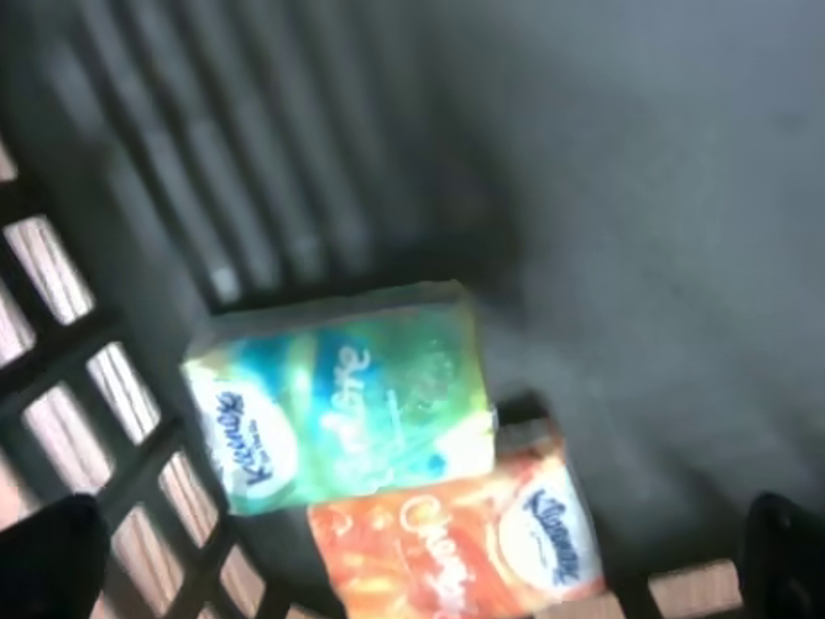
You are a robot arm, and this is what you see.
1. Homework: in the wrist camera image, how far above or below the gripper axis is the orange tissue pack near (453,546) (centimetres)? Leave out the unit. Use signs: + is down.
+5.1
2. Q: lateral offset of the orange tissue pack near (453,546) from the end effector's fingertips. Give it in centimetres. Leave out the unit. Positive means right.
+1.7
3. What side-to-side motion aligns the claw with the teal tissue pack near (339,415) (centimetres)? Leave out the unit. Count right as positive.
-1.3
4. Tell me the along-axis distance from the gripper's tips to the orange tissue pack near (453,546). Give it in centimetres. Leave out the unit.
4.3
